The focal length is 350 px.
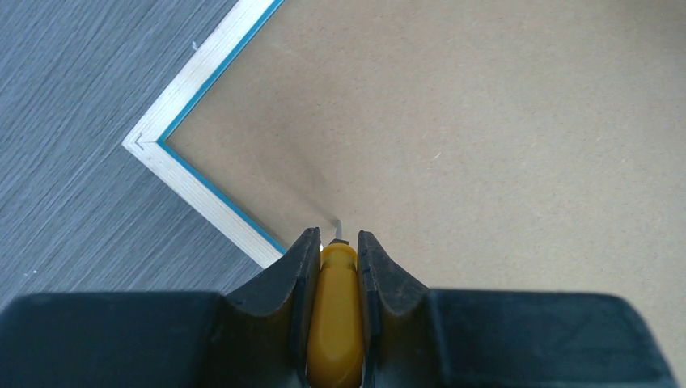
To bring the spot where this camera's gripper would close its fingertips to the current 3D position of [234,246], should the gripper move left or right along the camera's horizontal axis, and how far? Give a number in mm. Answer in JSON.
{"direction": "left", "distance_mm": 69}

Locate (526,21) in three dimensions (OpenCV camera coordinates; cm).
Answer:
(10.6, -10.2, 20.1)

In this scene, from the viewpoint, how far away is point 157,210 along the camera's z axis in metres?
0.23

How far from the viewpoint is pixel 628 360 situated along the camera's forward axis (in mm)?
31

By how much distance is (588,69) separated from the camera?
0.670ft

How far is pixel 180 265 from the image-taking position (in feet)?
0.76

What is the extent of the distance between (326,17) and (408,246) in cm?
14.6

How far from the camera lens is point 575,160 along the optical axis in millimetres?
212

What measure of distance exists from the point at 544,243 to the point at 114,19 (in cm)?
29.9

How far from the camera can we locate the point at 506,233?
0.22 meters

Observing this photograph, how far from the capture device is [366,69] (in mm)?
205

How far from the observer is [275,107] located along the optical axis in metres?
0.21

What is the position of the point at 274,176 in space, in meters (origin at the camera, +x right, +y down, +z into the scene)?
(-0.042, -0.012, 0.216)

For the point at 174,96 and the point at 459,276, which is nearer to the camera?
the point at 174,96

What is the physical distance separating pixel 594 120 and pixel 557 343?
0.23 meters

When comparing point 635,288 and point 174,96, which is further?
point 635,288

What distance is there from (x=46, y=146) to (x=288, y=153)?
0.16 m

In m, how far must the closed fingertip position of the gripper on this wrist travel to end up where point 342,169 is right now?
0.07

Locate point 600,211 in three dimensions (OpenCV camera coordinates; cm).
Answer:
(16.1, 0.9, 21.7)

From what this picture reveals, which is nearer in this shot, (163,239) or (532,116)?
(532,116)

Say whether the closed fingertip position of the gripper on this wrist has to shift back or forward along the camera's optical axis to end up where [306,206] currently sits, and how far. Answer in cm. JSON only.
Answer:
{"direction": "forward", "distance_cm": 6.9}

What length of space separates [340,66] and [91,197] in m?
0.18

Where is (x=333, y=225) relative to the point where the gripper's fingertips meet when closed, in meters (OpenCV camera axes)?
(-0.003, 0.001, 0.071)

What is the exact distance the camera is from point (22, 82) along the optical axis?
0.702ft
